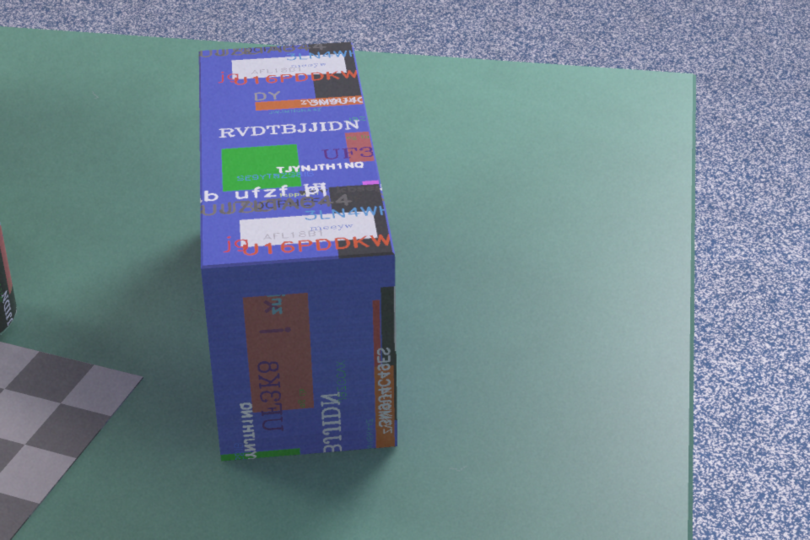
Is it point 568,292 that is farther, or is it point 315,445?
point 568,292

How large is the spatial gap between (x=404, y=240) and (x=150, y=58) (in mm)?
239

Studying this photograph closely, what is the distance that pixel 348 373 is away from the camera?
55.1 centimetres

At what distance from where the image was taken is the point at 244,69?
63.8 cm

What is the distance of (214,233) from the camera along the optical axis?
53.4cm

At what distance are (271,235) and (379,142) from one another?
0.245 m

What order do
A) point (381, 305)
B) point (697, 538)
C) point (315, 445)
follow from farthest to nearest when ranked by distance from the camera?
point (697, 538), point (315, 445), point (381, 305)

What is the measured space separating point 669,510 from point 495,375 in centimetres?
9.9

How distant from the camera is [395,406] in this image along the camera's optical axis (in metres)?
0.563

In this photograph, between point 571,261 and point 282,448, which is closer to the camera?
point 282,448

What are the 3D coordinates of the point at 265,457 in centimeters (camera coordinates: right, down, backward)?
(-5.4, 7.2, -57.1)

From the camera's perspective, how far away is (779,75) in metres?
2.227

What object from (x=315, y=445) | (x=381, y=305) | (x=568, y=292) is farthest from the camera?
(x=568, y=292)

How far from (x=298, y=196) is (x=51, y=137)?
0.268m

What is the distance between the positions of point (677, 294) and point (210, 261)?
0.234m

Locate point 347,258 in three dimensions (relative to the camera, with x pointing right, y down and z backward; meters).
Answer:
(-0.020, -0.004, -0.522)

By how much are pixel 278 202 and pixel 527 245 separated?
175 mm

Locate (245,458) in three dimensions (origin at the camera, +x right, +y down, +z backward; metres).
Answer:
(-0.061, 0.072, -0.569)

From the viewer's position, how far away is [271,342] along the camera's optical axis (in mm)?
539

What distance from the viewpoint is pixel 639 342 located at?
62.9 centimetres

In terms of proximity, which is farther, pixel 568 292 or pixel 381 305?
pixel 568 292

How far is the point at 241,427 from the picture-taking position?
0.560 metres

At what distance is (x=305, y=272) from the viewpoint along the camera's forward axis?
0.523m
